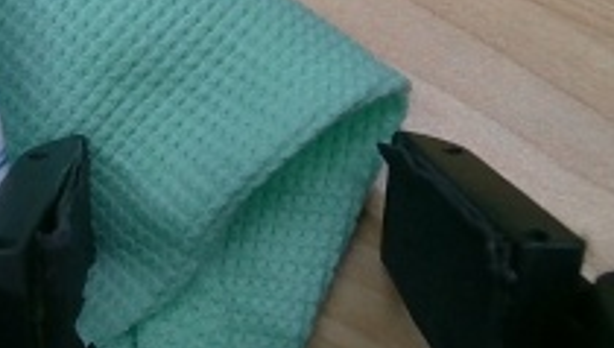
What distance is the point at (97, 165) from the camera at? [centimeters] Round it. 9
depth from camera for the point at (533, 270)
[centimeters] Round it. 7
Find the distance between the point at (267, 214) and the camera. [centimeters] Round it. 9
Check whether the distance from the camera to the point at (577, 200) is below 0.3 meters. Yes
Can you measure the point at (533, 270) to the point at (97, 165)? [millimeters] 57
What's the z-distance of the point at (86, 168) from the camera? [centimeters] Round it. 9
